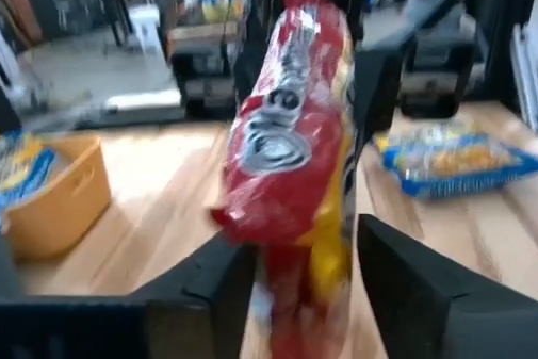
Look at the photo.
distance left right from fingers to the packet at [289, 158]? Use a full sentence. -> Taken left-right from the claw, the packet at [289, 158] is located 0.8 cm left.
